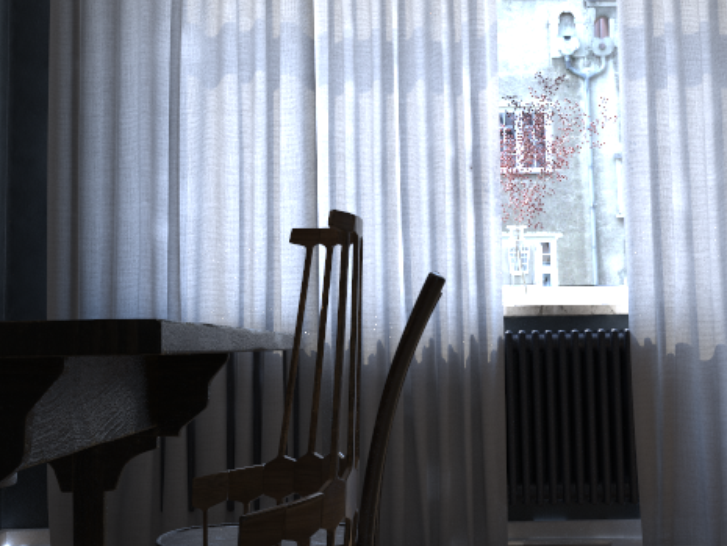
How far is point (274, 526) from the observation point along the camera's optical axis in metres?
1.42

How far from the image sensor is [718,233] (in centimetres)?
482

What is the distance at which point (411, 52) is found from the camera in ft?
16.0

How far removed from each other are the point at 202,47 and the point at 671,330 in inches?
75.6

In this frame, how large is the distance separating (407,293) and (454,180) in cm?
43

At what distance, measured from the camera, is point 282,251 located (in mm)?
4901

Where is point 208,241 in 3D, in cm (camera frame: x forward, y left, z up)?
(486, 54, 11)

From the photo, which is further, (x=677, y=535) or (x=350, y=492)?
(x=677, y=535)

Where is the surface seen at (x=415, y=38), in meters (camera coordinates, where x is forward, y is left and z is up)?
(4.89, -0.18, 0.84)

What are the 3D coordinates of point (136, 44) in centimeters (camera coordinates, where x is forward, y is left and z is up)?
(494, 81, 82)

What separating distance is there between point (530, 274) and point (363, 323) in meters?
0.65

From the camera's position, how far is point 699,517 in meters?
4.77

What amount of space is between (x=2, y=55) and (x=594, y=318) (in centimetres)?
235

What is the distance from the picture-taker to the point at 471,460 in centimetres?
477

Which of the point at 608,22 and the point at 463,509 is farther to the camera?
the point at 608,22

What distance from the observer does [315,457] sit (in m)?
1.75

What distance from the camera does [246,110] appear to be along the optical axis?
4898mm

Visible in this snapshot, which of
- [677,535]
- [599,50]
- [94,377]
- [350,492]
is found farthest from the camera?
[599,50]

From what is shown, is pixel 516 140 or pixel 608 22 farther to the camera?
pixel 608 22

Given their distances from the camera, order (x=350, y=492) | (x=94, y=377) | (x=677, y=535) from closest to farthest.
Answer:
1. (x=350, y=492)
2. (x=94, y=377)
3. (x=677, y=535)

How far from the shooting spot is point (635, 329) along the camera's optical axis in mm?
4815

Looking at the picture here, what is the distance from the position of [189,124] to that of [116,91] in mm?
285

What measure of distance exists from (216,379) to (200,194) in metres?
0.65
